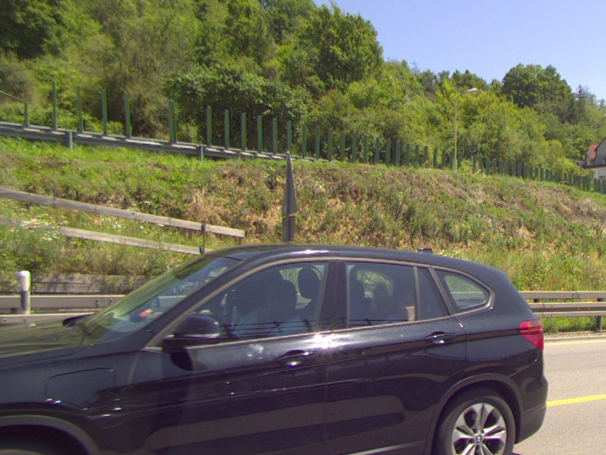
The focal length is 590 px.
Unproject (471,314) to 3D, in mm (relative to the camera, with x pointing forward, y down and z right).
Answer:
(4568, 676, 1357)

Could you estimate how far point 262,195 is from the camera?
17.6m

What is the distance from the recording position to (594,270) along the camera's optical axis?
1734 centimetres

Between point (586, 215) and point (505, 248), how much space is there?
398 inches

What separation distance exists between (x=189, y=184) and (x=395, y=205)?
6790 mm

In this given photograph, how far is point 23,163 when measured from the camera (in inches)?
621

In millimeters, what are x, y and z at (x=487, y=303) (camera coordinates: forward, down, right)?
(4701, 602, 1534)

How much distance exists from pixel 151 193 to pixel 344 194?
586cm

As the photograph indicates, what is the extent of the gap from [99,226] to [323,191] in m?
7.22

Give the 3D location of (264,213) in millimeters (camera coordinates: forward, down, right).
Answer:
(17601, -381, -1047)

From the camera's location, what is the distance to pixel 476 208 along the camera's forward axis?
21639 mm

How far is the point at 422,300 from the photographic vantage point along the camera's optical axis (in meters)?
4.25

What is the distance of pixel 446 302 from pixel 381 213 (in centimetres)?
1544

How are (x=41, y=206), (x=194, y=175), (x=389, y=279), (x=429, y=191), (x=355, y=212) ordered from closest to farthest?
(x=389, y=279), (x=41, y=206), (x=194, y=175), (x=355, y=212), (x=429, y=191)

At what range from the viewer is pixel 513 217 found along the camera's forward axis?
22444 mm

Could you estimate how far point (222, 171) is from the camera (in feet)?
59.4

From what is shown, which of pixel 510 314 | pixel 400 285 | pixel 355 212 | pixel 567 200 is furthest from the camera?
pixel 567 200

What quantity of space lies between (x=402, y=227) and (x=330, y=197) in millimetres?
2621

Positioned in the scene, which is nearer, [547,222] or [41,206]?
[41,206]

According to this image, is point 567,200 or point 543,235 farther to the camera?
point 567,200

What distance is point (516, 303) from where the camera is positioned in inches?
165

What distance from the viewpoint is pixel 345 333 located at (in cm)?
345

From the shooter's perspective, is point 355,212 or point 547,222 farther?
point 547,222
